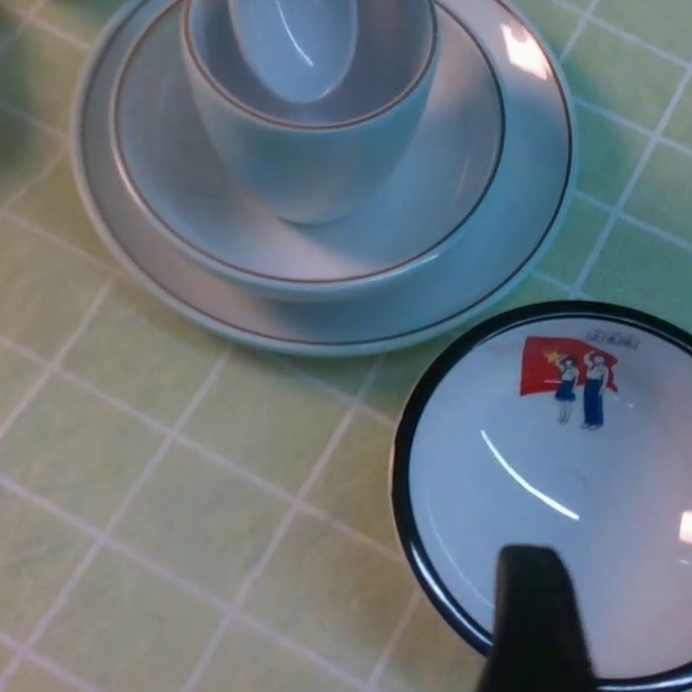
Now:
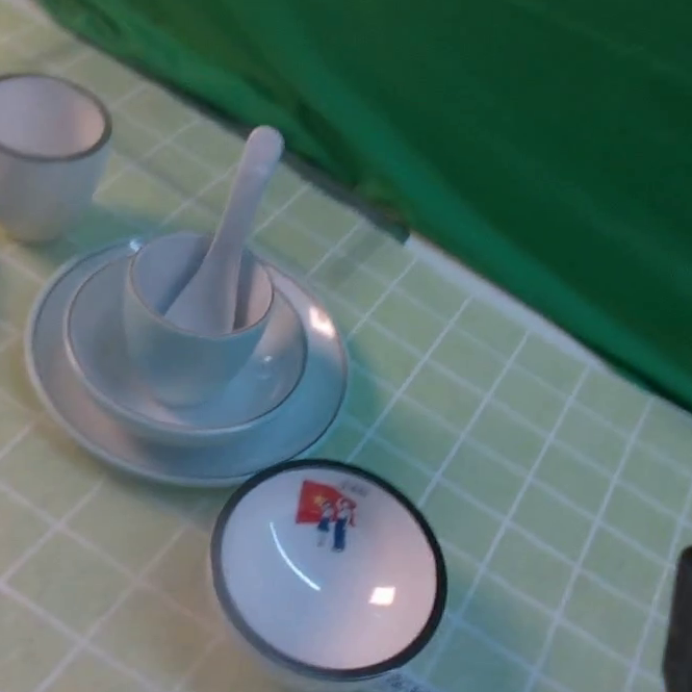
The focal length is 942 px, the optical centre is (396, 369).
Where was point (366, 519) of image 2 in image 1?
[637, 381]
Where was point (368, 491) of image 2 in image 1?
[637, 342]
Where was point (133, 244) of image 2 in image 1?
out of view
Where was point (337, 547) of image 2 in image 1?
[591, 423]
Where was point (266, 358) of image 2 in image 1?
[442, 117]
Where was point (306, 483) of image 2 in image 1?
[531, 340]
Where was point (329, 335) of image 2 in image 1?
[535, 68]
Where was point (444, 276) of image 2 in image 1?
out of view
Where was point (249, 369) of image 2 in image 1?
[417, 147]
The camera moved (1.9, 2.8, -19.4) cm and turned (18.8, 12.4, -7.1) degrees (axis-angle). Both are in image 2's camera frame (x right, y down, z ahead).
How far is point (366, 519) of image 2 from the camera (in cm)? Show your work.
In image 1: (637, 381)
Lens distortion: small
Without the rotation = (637, 381) rotated by (-18.8, -12.4, 7.1) degrees = (412, 717)
Parallax in y = 717 - 519 = 198 px
Pixels from centre = 717 - 369 = 348 px
Depth = (focal length × move down - pixels from centre × move ahead) / parallax = (942 × 2.8 - 348 × (-19.4)) / 198 = (2637.6 - (-6751.2)) / 198 = 9388.8 / 198 = 47.4 cm
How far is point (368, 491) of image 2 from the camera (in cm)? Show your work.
In image 1: (637, 342)
Lens distortion: small
Without the rotation = (637, 342) rotated by (-18.8, -12.4, 7.1) degrees = (415, 675)
Parallax in y = 675 - 491 = 184 px
Pixels from centre = 675 - 369 = 306 px
Depth = (focal length × move down - pixels from centre × move ahead) / parallax = (942 × 2.8 - 306 × (-19.4)) / 184 = (2637.6 - (-5936.4)) / 184 = 8574 / 184 = 46.6 cm
